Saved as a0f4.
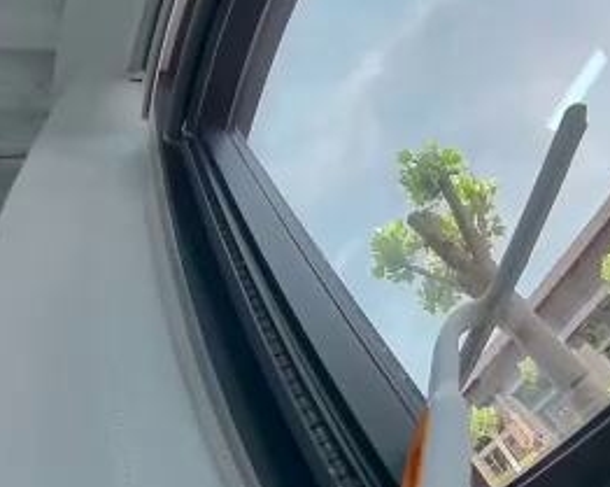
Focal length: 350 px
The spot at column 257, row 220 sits 0.466 meters from the camera.
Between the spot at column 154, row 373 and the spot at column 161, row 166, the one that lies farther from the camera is the spot at column 161, row 166.
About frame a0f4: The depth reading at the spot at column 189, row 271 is 0.459 meters.
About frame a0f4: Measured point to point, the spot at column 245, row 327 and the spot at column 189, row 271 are 0.151 meters apart.
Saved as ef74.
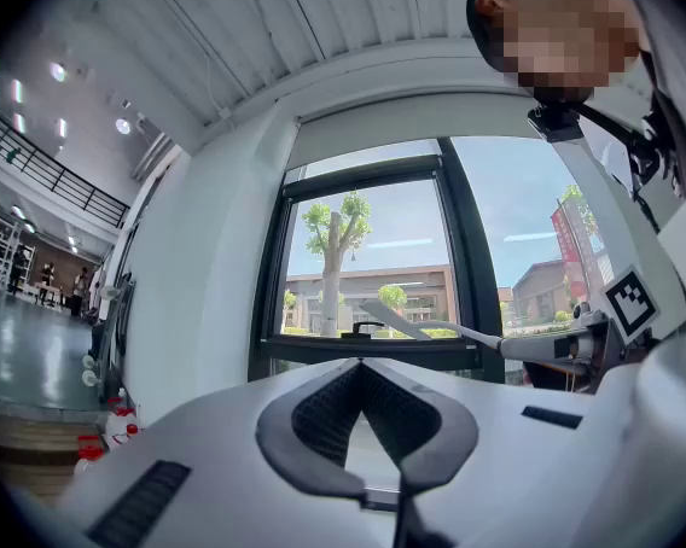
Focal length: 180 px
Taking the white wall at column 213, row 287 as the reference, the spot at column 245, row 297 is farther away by 0.155 meters.
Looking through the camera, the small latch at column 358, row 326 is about 0.740 meters away.
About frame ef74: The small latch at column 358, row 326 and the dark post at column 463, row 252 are 0.515 meters apart.
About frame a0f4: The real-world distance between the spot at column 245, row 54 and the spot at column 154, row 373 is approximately 0.557 meters.
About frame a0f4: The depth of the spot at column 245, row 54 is 0.656 meters.
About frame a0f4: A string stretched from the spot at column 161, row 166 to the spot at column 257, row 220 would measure 0.310 meters.
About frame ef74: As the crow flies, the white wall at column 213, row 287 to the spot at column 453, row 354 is 0.955 meters.
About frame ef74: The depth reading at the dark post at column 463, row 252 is 0.612 meters.
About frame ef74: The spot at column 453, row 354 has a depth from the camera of 0.547 meters.
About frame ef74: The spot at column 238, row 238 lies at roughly 0.801 meters from the camera.
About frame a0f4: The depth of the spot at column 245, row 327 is 0.342 meters.
